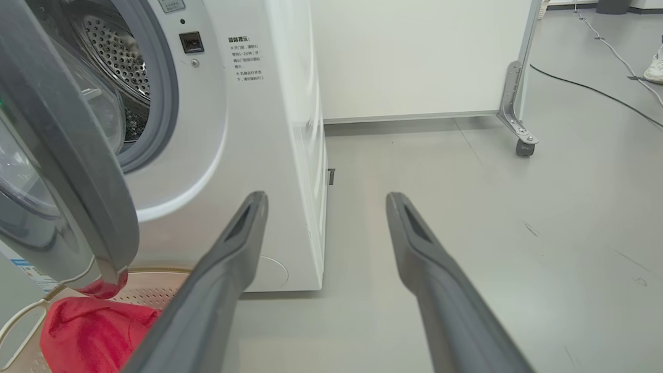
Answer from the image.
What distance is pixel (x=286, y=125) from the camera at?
~35.9 centimeters

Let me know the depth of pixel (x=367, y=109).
~101.2 centimeters

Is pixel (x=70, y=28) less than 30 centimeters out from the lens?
no

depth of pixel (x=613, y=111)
~112.7 centimeters

